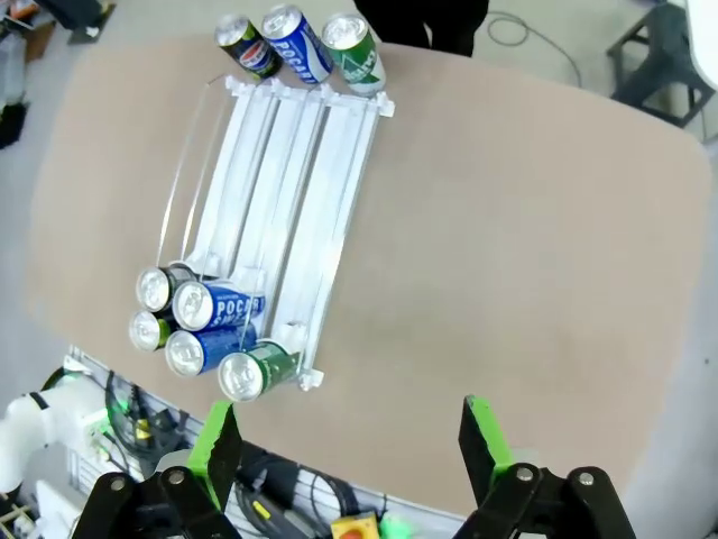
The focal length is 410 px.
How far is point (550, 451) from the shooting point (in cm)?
46.2

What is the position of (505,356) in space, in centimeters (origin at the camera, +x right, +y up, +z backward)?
(17.8, -9.4, -47.5)

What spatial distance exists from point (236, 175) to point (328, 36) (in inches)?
9.47

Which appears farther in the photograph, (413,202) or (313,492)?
(313,492)

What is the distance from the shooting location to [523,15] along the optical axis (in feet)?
4.226

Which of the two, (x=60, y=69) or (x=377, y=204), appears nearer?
(x=377, y=204)

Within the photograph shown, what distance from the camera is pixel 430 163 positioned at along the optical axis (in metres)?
0.491

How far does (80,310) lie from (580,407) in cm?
82.4

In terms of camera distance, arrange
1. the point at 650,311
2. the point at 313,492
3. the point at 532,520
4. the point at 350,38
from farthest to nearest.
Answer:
the point at 313,492, the point at 650,311, the point at 350,38, the point at 532,520

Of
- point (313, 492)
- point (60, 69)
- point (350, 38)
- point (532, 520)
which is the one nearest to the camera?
point (532, 520)

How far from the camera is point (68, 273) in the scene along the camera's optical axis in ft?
2.087

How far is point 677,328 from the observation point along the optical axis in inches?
16.70

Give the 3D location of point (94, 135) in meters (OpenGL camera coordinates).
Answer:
(-0.499, 0.271, -0.621)

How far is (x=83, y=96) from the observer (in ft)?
2.083

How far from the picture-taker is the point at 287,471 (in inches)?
26.88

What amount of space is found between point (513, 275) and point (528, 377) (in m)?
0.129

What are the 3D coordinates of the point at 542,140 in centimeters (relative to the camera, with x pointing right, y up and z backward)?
(22.9, 17.5, -46.0)

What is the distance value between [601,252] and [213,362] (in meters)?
0.482

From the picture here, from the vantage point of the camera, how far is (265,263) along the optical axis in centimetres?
53.3

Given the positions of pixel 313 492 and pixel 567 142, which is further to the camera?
pixel 313 492

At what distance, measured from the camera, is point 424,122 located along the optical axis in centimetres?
49.1

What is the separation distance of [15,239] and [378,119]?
259.3 centimetres

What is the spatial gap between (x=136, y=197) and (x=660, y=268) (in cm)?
78.3
